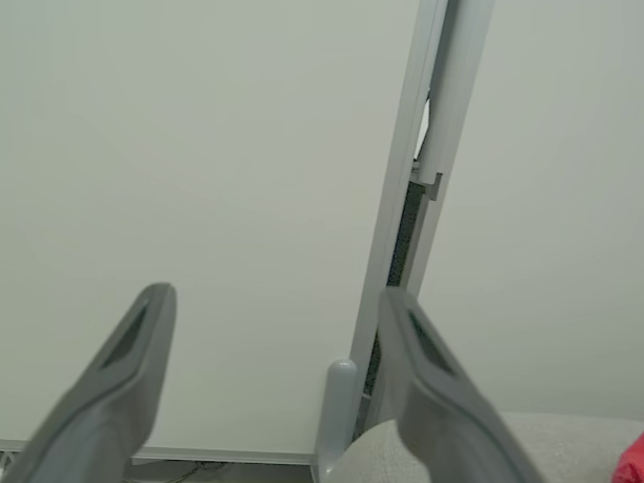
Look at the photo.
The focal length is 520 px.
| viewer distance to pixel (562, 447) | 0.393 metres. |
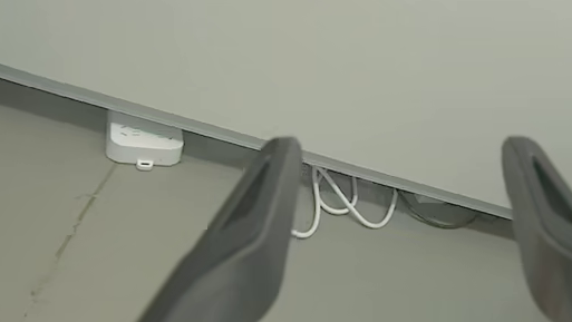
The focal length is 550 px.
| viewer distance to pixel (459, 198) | 0.814 metres. |
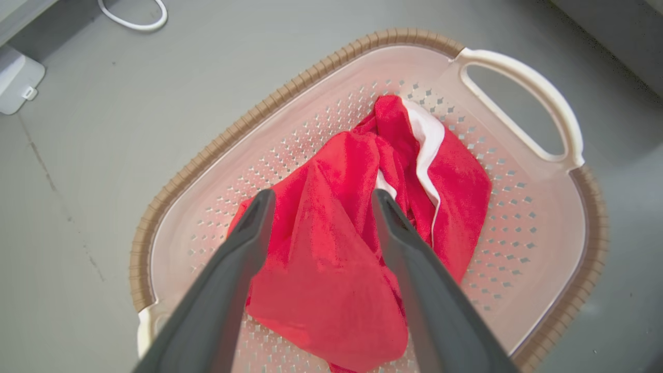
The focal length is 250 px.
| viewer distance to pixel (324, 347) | 0.201 metres. |
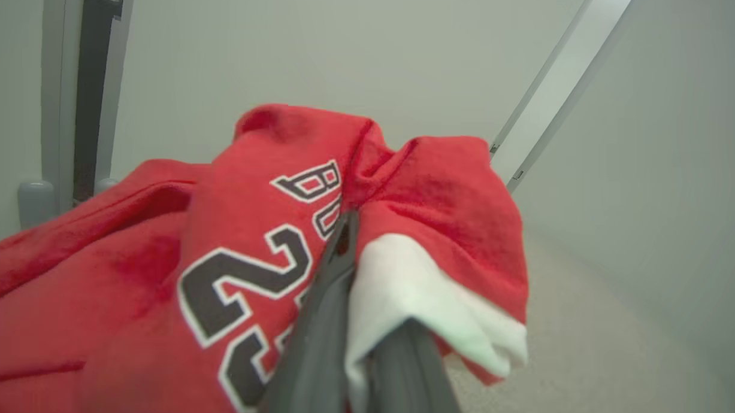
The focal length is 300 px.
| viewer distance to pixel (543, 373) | 0.274 metres. |
